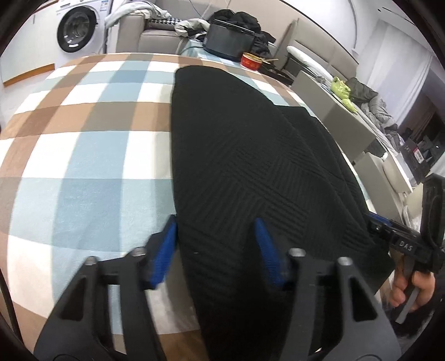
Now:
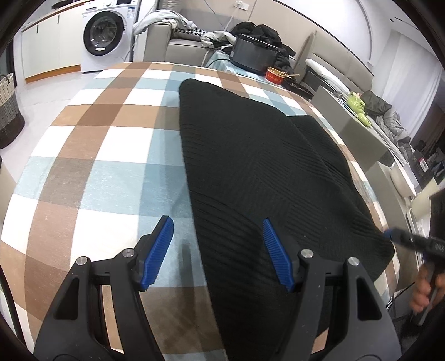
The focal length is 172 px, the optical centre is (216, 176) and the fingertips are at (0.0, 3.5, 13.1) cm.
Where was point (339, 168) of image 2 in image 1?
[330, 162]
